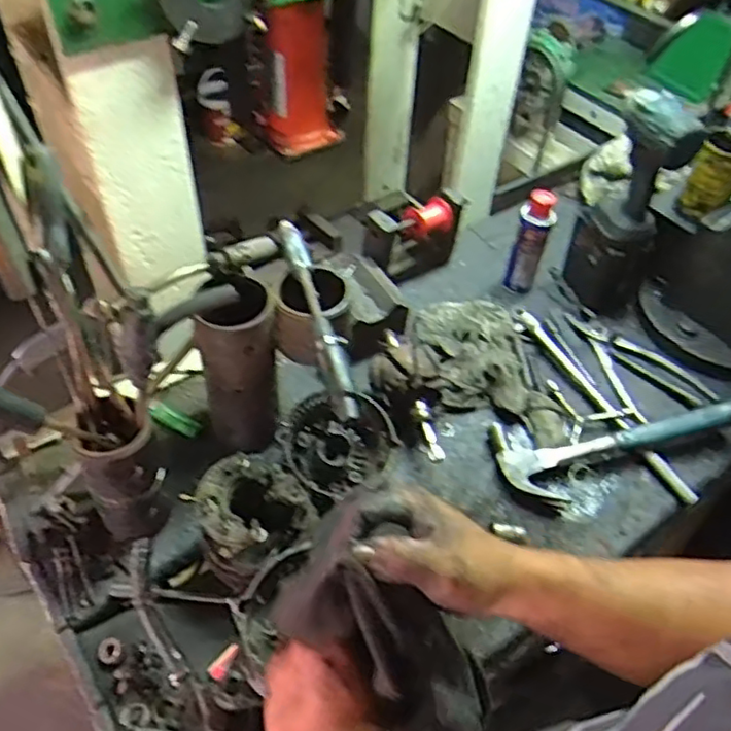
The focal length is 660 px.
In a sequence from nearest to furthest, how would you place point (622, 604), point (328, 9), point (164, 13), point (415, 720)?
point (622, 604)
point (415, 720)
point (164, 13)
point (328, 9)

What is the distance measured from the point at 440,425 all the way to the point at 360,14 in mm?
777

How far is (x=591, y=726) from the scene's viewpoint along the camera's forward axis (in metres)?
0.367

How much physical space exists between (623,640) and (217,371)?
49.4 centimetres

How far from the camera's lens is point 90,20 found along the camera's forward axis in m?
0.704

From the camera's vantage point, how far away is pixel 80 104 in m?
0.777

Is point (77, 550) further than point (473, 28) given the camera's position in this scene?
No

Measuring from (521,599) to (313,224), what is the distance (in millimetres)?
1016

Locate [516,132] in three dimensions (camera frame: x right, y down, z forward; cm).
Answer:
(35.6, -55.1, 156.2)

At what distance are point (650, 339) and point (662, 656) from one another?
669 millimetres

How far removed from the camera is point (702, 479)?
87.2 centimetres

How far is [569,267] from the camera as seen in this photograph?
110.4 cm

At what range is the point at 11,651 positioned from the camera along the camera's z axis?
4.885 ft

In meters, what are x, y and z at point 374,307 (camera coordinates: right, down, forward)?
(0.013, -0.083, 0.948)

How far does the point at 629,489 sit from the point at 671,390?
0.649 feet

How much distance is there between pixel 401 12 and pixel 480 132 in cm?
31.9

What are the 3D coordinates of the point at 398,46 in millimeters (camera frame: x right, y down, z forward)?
(70, -668, 1385)

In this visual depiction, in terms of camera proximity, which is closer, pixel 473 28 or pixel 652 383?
pixel 652 383

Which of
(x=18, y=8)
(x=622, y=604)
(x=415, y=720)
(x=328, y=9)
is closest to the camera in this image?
(x=622, y=604)

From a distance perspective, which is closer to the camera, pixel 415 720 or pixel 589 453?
pixel 415 720

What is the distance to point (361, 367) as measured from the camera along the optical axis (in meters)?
0.934

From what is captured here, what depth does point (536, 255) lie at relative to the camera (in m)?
1.019

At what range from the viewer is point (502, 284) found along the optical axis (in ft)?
3.683
